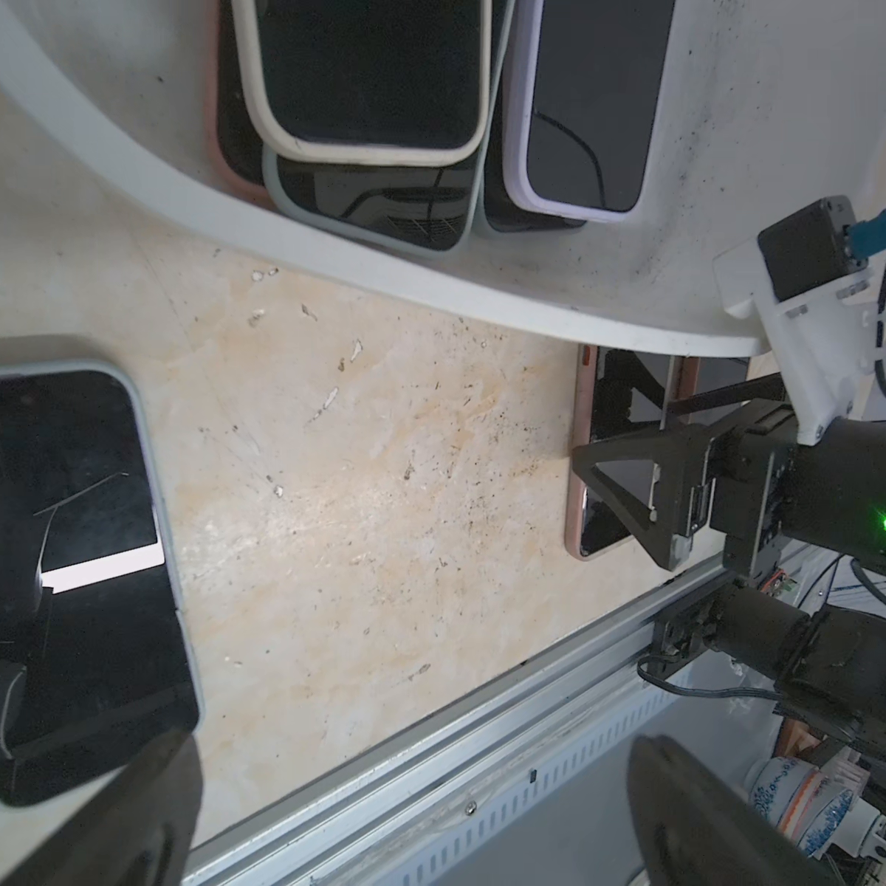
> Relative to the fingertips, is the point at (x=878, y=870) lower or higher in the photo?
lower
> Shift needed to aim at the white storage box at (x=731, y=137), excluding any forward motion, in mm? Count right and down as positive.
[+183, -115]
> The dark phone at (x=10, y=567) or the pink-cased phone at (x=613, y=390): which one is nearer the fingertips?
dark phone
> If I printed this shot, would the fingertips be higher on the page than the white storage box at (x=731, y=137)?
no
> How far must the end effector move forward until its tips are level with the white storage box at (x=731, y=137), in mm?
255
